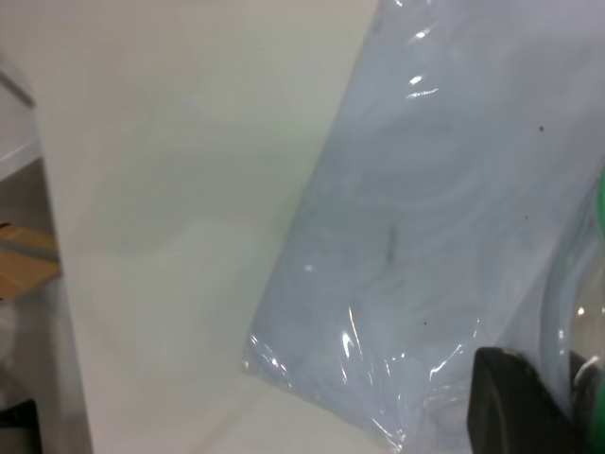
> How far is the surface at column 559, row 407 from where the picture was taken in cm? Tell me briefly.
12 centimeters.
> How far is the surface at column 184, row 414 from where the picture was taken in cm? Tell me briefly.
30 centimeters.
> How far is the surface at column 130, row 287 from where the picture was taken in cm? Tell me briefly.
34 centimeters.
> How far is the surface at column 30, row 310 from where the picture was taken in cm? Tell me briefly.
78 centimeters.
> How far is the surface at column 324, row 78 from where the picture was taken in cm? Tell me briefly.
30 centimeters.
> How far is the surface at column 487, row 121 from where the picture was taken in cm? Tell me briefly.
25 centimeters.
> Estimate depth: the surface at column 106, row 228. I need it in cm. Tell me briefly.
35 centimeters.
